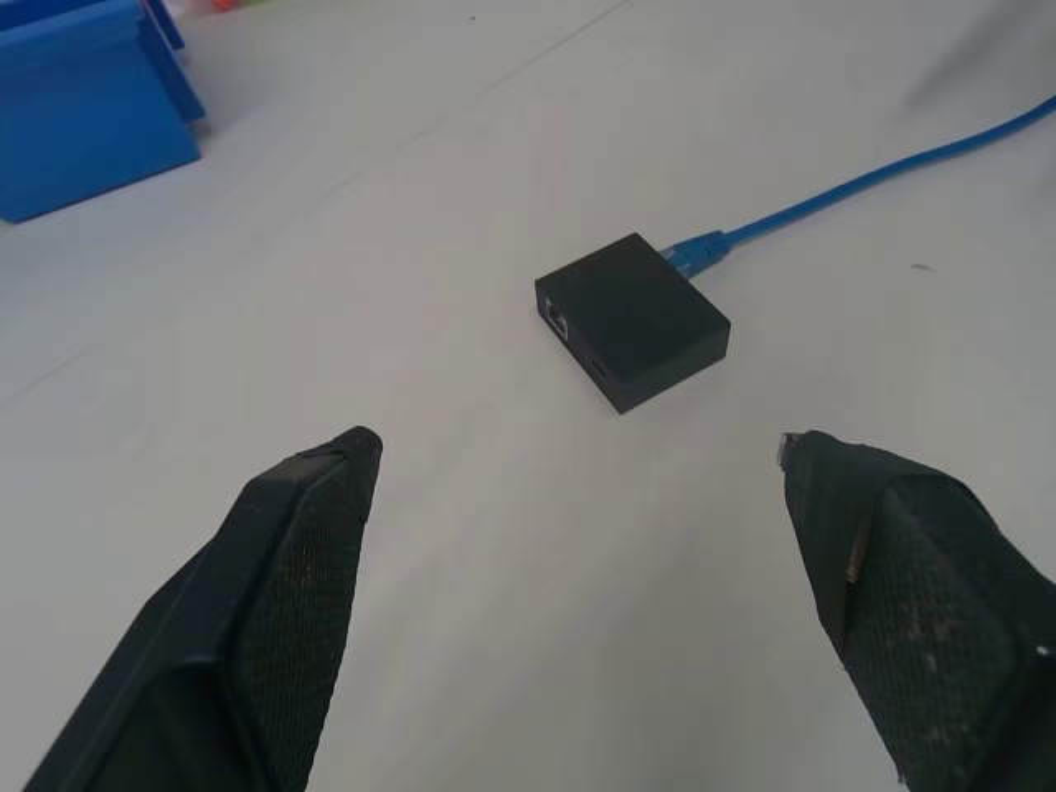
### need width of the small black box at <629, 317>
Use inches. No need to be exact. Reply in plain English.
To grasp the small black box at <629, 317>, the gripper must open about 2 inches.

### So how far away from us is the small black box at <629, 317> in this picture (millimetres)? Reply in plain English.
The small black box at <629, 317> is at a depth of 233 millimetres.

